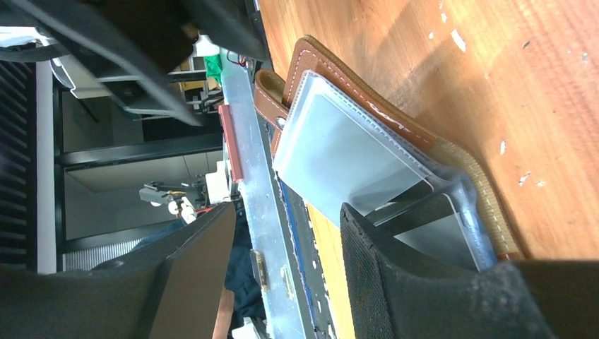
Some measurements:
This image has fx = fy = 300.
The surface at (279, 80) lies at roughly 14 centimetres from the camera.
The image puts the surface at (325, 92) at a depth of 11 centimetres.
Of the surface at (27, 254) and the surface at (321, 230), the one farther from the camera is the surface at (27, 254).
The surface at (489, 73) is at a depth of 9 centimetres.
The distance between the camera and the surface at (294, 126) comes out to 13 centimetres.
